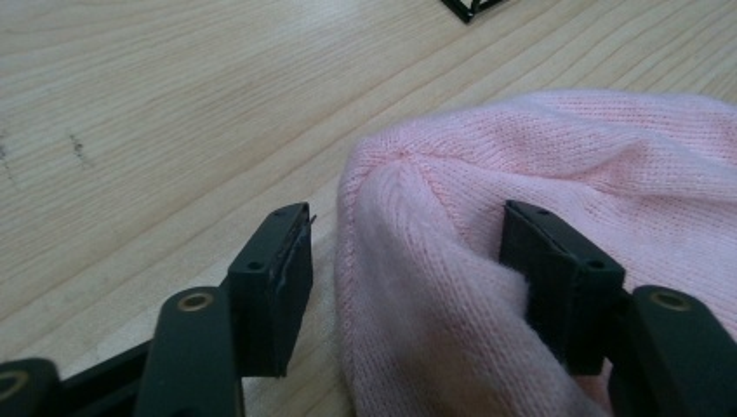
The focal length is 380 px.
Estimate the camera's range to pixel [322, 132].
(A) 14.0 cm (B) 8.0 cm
(A)
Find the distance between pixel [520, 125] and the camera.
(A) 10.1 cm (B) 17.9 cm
(A)
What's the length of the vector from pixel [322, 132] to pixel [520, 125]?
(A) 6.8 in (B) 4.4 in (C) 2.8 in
(C)
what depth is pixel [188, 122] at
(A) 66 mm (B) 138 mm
(B)
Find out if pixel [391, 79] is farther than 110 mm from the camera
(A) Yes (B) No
(A)
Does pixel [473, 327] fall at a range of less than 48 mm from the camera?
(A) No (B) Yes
(A)
